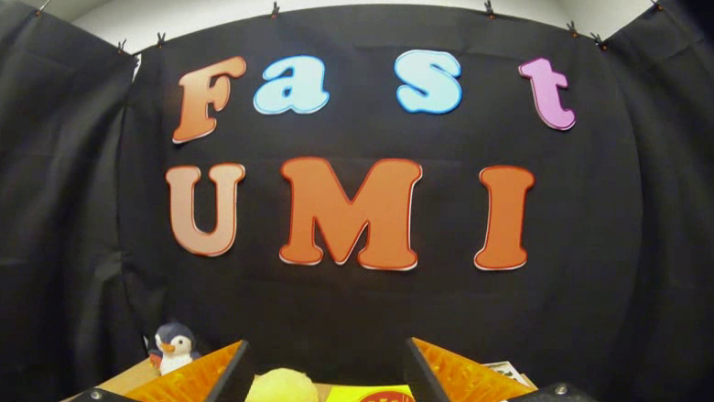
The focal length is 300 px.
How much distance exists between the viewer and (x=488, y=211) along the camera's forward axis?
758mm

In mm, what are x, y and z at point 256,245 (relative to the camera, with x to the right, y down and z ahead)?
(-287, 146, 819)

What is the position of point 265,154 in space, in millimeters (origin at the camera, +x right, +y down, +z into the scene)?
(-270, -162, 853)

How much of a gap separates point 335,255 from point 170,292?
65.3cm

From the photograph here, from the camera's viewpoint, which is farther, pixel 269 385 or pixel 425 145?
pixel 425 145

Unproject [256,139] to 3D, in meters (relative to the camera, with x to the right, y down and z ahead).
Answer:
(-0.301, -0.219, 0.864)

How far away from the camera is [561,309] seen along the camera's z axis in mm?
690

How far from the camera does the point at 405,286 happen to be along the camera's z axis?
75.4cm

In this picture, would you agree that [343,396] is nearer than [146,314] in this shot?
Yes

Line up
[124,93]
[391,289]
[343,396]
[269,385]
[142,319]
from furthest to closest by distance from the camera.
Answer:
1. [124,93]
2. [142,319]
3. [391,289]
4. [343,396]
5. [269,385]

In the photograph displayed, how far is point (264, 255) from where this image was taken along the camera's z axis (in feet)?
2.664

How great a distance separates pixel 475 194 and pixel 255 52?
2.993 feet

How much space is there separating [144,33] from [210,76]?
2.863ft

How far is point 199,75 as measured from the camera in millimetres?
944

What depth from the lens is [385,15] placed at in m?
0.882

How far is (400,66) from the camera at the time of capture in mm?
844

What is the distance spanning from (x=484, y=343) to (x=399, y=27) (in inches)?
46.03

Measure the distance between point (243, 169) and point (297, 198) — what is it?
0.687 feet

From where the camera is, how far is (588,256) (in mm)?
705

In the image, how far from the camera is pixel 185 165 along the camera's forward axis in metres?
0.895

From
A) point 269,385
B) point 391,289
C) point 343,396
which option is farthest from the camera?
point 391,289

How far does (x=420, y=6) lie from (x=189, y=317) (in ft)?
5.011

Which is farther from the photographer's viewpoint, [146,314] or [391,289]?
[146,314]
